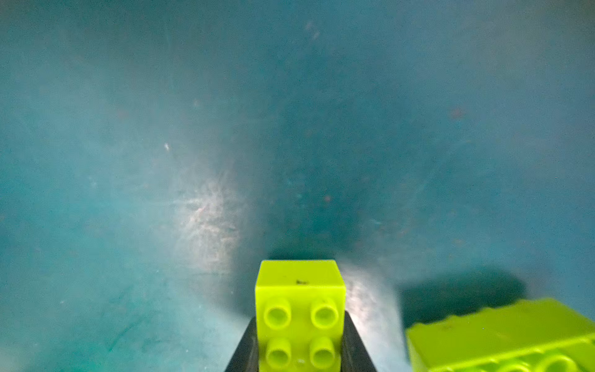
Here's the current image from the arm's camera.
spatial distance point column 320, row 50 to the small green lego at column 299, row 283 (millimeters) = 79
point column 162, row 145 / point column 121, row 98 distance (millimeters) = 21
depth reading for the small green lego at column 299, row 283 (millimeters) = 76
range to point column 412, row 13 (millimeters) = 72
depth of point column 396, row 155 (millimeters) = 83
